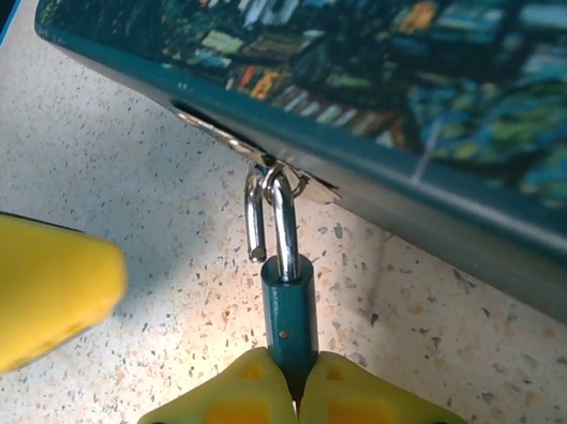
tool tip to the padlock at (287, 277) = 2.7 centimeters
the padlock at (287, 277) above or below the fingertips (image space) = above
